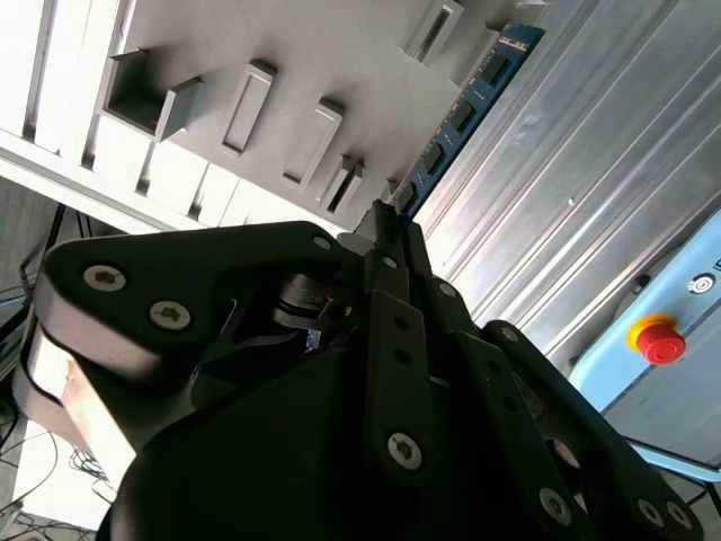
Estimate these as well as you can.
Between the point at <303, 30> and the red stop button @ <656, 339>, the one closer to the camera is the point at <303, 30>.
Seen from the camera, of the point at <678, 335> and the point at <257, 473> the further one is the point at <678, 335>.
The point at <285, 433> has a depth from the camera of three inches.
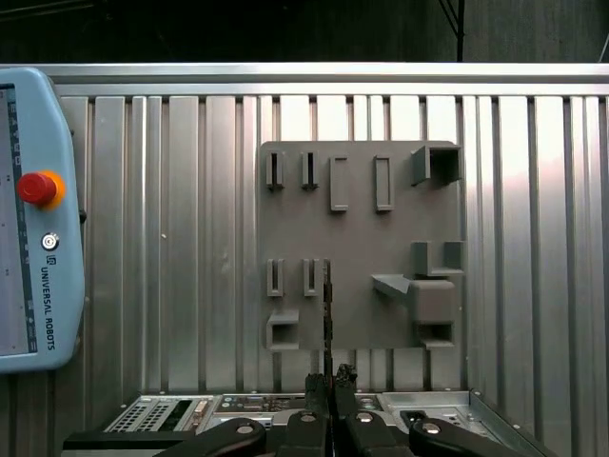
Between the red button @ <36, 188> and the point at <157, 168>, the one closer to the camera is the red button @ <36, 188>.
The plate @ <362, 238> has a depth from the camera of fifteen inches.
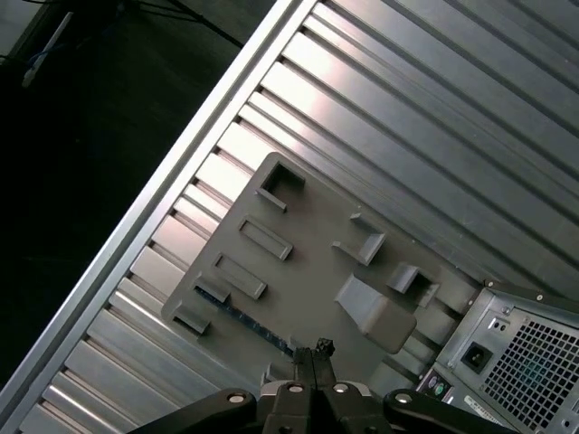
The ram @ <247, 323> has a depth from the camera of fourteen inches.
